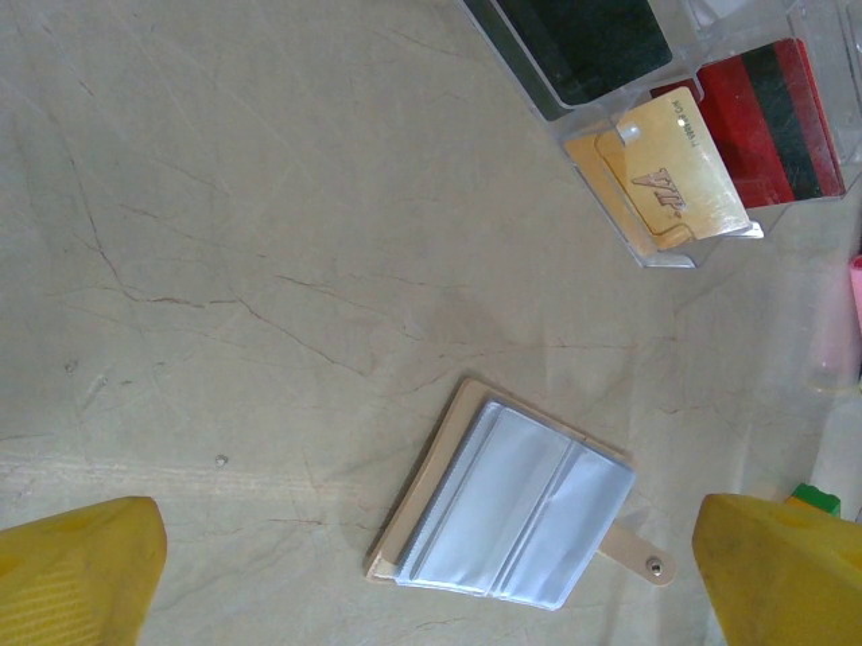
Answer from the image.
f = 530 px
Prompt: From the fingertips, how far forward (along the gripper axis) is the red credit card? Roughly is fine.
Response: About 16 centimeters.

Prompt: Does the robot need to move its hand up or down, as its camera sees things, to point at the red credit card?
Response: Up, in its own frame.

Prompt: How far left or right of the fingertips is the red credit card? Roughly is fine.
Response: 14 centimeters right to line up with the red credit card.

